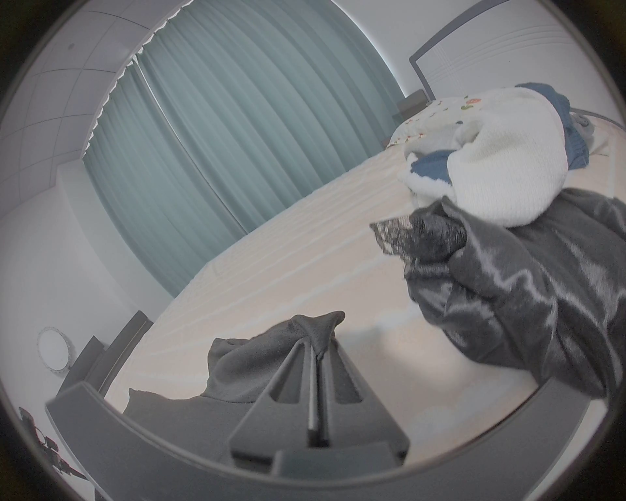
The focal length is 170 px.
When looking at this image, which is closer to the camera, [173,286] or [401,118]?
[401,118]

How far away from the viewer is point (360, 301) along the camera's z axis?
15.4 centimetres

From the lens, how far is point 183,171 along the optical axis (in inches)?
46.31

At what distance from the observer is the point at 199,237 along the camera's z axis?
4.866ft

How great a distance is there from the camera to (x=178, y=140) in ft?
3.449

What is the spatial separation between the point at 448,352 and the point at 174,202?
1.931 meters

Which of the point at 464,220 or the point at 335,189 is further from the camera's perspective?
the point at 335,189

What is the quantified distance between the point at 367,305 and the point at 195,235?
5.922ft

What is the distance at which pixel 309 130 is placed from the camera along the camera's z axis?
3.500 feet

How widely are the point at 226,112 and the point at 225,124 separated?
9.8 cm

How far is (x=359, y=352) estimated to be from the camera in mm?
113

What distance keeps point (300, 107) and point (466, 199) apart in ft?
4.440

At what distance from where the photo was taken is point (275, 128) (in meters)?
1.055

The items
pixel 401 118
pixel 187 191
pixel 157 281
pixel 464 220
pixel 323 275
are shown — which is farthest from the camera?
pixel 157 281

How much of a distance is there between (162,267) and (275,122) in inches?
81.85

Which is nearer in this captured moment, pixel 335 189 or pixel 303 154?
pixel 335 189

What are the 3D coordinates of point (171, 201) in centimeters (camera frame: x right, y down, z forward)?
(-134.8, -47.0, 130.3)

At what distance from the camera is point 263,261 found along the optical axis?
0.423m

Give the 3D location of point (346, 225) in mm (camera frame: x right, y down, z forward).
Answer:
(65, -47, 315)

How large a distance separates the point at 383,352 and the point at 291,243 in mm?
337

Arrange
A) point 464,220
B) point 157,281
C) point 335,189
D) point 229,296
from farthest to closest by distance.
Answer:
point 157,281 → point 335,189 → point 229,296 → point 464,220

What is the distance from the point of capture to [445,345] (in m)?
0.081

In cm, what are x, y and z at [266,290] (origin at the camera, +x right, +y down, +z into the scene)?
(-7.7, 6.8, 27.9)
